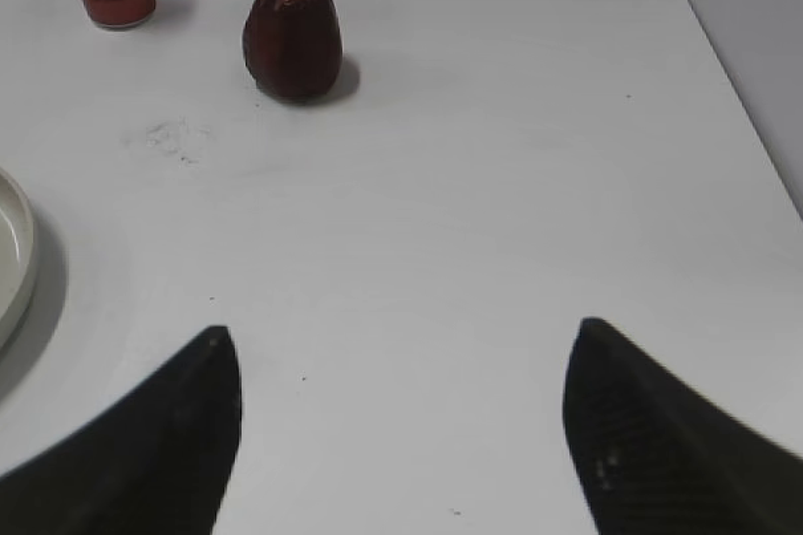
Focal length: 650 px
Query: I'd like the distance from the camera to the plate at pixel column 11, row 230.
Result: Maybe 38 cm.
Query: how far left-right is the plate relative to the hand
Result: From here, 23 cm to the left.
